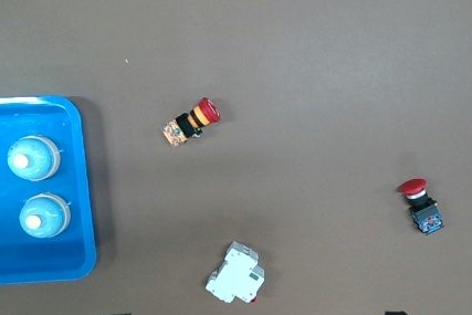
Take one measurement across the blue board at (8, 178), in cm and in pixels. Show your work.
True size ≈ 25.8 cm
Endpoints: (5, 99), (14, 282)
Size in pixels = √((14 − 5)² + (282 − 99)²) = 183 px
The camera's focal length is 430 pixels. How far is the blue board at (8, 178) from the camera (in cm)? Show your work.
Distance from the camera = focal length × true size / size in pixels = 430 × 25.8 / 183 = 60.6 cm
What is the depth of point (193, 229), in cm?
64.3
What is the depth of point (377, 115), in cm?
63.0
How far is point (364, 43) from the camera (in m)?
0.615
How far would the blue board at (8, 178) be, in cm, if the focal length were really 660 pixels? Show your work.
Distance from the camera = focal length × true size / size in pixels = 660 × 25.8 / 183 = 93.0 cm
